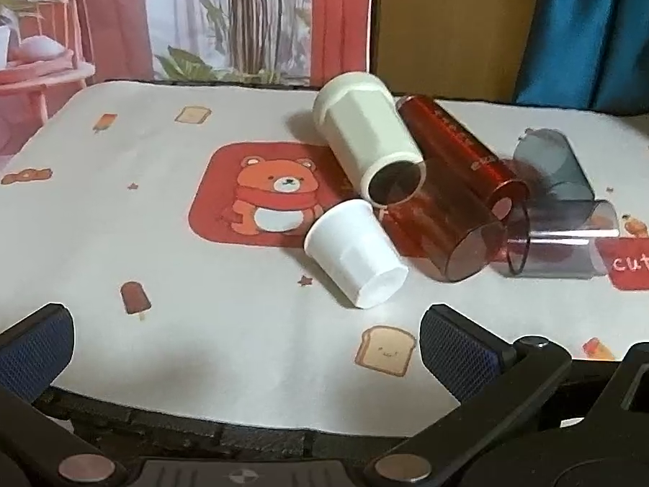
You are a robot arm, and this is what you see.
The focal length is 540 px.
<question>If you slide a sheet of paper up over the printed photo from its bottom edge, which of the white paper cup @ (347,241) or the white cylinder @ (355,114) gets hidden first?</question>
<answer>the white paper cup</answer>
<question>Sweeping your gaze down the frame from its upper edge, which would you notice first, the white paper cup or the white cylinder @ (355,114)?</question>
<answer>the white cylinder</answer>
